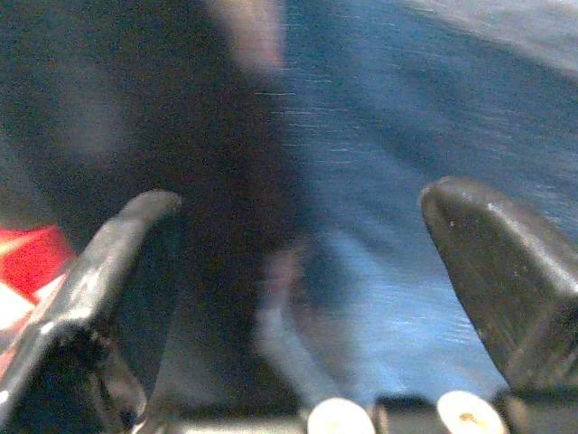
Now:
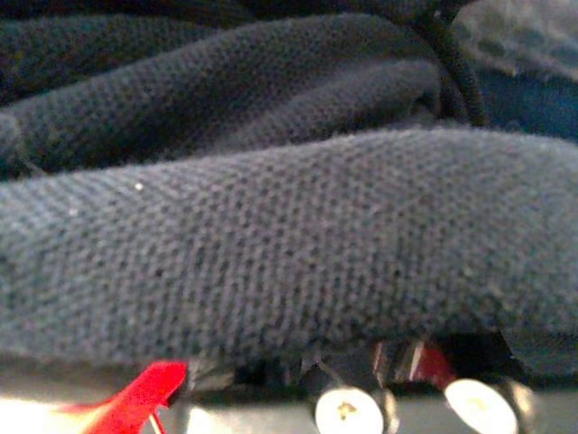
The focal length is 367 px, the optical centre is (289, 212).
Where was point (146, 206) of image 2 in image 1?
out of view
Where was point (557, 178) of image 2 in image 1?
out of view
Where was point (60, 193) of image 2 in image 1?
out of view
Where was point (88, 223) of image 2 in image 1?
out of view
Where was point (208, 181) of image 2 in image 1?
out of view
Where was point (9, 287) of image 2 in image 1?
out of view
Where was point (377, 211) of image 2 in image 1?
out of view
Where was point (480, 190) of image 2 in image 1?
out of view
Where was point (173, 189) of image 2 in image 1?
out of view
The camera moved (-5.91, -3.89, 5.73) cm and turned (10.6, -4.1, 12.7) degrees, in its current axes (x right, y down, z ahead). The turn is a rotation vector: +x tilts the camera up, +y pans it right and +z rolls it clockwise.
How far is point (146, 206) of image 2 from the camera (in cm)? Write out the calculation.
Match in image 1: out of view, so can't triangulate
Estimated depth ≈ 6.0 cm
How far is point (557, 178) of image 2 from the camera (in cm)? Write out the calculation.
Match in image 1: out of view, so can't triangulate
Estimated depth ≈ 6.8 cm
